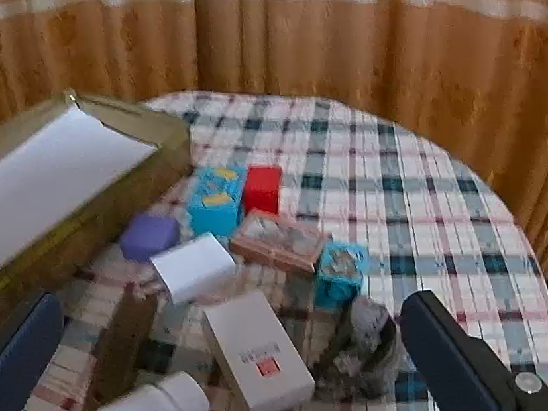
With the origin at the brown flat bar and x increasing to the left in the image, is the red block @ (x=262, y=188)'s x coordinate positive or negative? Negative
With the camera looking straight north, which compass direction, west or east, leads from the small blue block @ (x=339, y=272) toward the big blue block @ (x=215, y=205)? West
